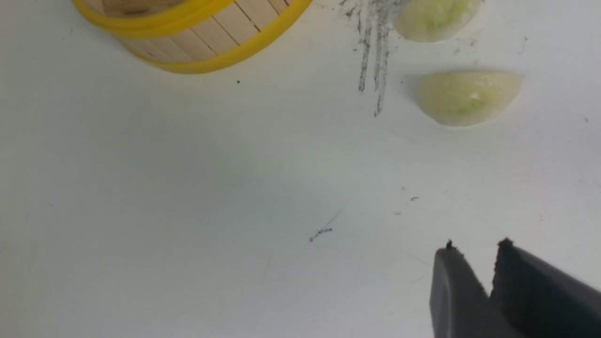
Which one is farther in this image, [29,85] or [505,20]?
[29,85]

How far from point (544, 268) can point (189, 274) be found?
234mm

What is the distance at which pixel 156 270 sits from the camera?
300mm

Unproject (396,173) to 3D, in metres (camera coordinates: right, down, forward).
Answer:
(0.056, -0.001, 0.252)

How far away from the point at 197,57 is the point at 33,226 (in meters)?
0.203

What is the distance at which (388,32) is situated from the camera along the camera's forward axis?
273 mm

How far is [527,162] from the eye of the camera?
227 mm

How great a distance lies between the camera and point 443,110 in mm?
242

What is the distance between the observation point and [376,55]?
0.896 ft

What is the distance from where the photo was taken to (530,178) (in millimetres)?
225

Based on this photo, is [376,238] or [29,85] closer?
[376,238]

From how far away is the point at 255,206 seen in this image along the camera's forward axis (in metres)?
0.282

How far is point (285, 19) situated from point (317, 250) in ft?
0.509

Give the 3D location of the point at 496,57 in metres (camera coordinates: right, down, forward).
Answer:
(0.111, -0.067, 0.245)

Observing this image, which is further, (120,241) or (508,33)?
(120,241)

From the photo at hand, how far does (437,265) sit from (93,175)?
0.309 metres

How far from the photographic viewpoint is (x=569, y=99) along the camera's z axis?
0.226m

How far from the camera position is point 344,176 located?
26.3cm

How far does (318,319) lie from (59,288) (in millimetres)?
212

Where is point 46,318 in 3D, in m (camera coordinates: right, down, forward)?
(-0.196, 0.111, 0.329)

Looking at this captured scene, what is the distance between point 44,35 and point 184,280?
285 millimetres
